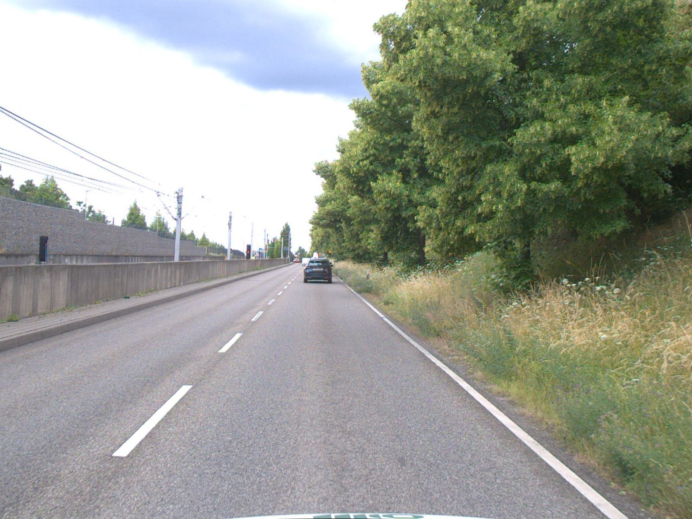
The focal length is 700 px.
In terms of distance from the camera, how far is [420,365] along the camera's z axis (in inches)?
401

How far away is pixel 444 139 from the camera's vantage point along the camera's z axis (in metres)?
13.2

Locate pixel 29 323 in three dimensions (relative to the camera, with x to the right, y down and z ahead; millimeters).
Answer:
(-6204, 1191, 13567)

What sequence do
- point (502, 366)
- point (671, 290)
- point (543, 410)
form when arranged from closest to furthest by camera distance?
point (543, 410) → point (502, 366) → point (671, 290)

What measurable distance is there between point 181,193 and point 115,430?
48.9 m

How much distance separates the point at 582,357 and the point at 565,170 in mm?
5906

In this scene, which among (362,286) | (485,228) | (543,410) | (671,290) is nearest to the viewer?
(543,410)

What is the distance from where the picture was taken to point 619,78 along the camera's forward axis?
43.4ft

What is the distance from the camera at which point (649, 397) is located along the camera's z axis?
517 centimetres

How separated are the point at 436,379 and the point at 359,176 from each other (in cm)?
1882

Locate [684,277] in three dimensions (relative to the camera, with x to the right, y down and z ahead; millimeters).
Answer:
(5401, 279, 11241)

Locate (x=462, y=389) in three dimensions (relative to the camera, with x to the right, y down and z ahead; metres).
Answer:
(1.42, 1.51, 8.56)

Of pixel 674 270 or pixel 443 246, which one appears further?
pixel 443 246

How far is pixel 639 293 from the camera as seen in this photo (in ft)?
37.5

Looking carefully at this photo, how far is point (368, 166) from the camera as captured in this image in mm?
27228

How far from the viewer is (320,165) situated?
57510mm

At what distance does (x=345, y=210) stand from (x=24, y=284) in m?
30.0

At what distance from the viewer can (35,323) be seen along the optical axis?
1373 centimetres

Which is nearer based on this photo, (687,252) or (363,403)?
(363,403)

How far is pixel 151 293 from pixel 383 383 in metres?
17.3

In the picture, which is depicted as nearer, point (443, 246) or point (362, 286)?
point (443, 246)

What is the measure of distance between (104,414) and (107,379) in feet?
6.75

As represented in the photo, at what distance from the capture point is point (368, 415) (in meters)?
6.91
